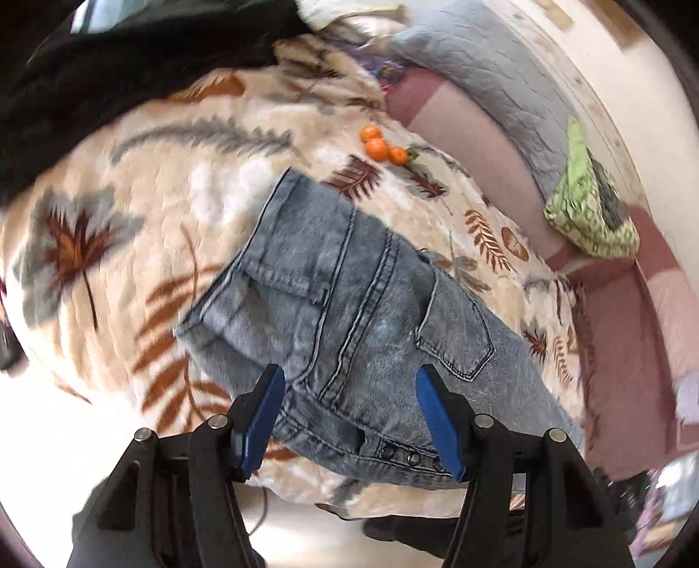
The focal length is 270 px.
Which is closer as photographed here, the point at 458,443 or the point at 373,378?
the point at 458,443

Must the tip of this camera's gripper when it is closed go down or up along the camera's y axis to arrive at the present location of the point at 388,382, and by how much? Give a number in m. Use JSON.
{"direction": "down", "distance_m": 0.023}

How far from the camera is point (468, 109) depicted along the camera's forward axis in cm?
50.6

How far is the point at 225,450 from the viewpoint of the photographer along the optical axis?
0.207 feet

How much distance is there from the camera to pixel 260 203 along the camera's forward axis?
22.4 cm

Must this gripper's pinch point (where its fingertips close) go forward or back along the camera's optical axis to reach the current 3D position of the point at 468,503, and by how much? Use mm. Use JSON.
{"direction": "back", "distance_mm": 87}

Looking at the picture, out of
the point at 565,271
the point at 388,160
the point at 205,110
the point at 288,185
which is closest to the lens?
the point at 288,185

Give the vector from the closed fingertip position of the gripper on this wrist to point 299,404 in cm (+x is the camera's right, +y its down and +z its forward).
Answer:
(-3.0, 3.1, 2.7)

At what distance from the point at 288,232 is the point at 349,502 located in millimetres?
228

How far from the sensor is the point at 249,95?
27.8cm

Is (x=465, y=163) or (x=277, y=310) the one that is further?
(x=465, y=163)

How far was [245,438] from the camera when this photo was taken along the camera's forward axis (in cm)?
6.6

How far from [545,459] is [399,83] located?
0.756 metres

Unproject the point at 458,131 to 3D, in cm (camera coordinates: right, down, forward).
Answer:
(28.2, -43.3, 54.5)

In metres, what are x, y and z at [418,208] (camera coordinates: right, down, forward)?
(0.105, -0.137, 0.376)

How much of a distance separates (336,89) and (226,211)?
38.7 centimetres

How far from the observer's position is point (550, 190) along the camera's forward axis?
551 mm

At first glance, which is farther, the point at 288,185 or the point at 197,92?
the point at 197,92

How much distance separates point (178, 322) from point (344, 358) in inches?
4.56

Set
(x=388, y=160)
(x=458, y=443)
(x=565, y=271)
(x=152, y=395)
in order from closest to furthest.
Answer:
(x=458, y=443)
(x=152, y=395)
(x=388, y=160)
(x=565, y=271)

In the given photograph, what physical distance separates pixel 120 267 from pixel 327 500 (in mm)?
246

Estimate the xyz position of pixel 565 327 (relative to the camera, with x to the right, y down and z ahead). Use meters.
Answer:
(0.640, 0.081, 0.595)

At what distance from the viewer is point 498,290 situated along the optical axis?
41.2 centimetres

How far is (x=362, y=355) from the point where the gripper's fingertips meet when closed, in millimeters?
48

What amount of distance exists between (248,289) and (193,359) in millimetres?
61

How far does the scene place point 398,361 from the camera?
0.188 metres

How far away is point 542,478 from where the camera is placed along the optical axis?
48 millimetres
